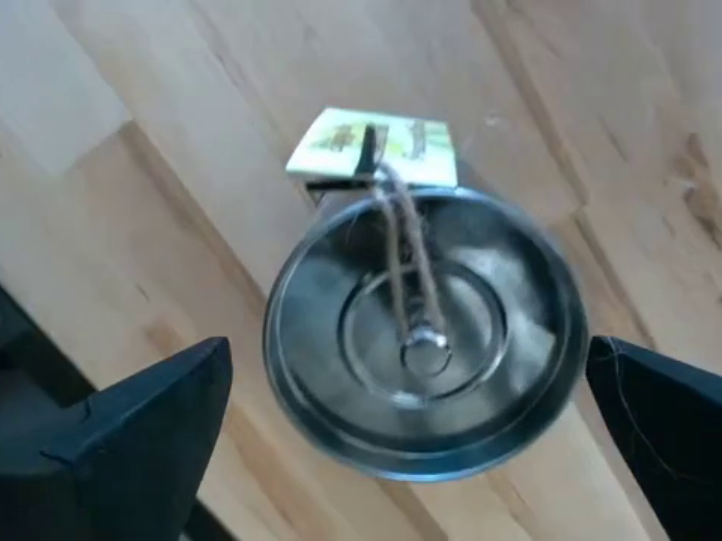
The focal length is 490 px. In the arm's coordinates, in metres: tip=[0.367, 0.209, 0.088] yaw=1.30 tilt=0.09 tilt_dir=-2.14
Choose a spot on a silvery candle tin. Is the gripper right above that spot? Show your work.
Silvery candle tin: at (423, 326)
Going straight down, the gripper lands at: (420, 349)
Error right in the image: about 0.001 m
Error up in the image: about 0.005 m
Image right, in the arm's axes = (cos(yaw), sin(yaw)) = (cos(1.30), sin(1.30)) = (0.267, 0.964)
Image up, in the arm's axes = (-sin(yaw), cos(yaw)) = (-0.964, 0.267)
Move = error right * image right + error up * image up = 0.001 * (0.267, 0.964) + 0.005 * (-0.964, 0.267) = (-0.005, 0.002) m
Goal = tip + move = (0.367, 0.209) + (-0.005, 0.002) = (0.362, 0.211) m
Distance to move = sqrt((-0.005)^2 + 0.002^2) = 0.005 m
Lined up (within 0.02 m)? 0.005 < 0.02, so yes
